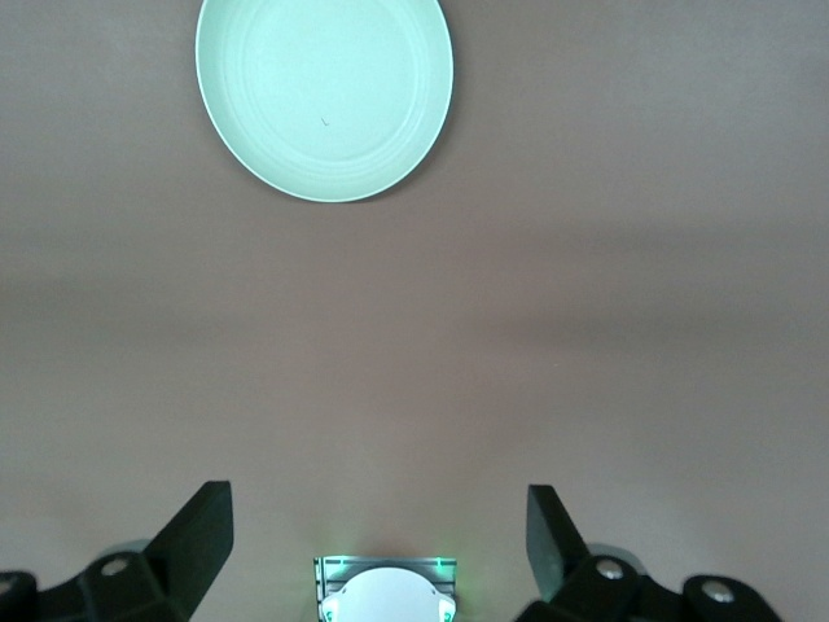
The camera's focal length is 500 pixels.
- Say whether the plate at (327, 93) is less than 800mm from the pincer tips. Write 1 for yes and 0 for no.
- 1
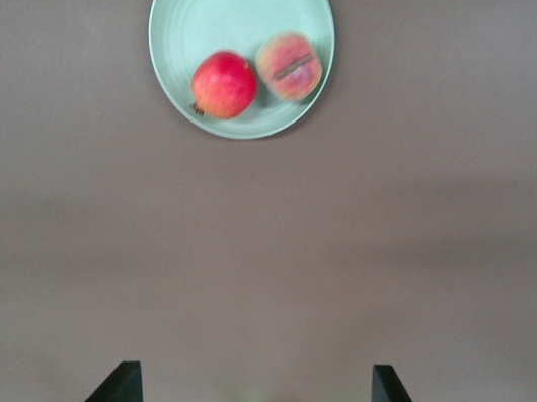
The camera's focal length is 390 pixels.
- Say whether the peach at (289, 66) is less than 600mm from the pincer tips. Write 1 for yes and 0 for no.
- 1
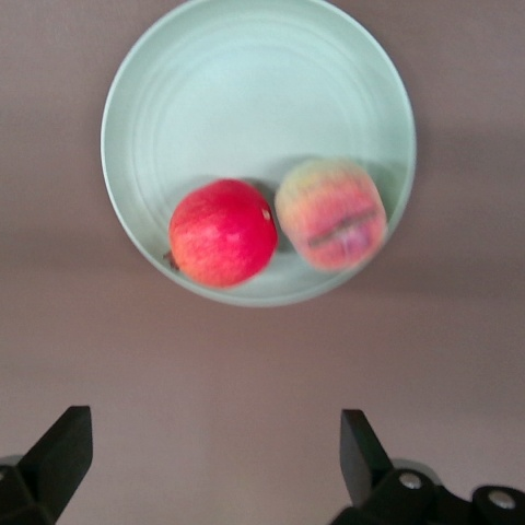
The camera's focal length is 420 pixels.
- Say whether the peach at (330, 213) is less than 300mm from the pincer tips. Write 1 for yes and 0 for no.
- 1
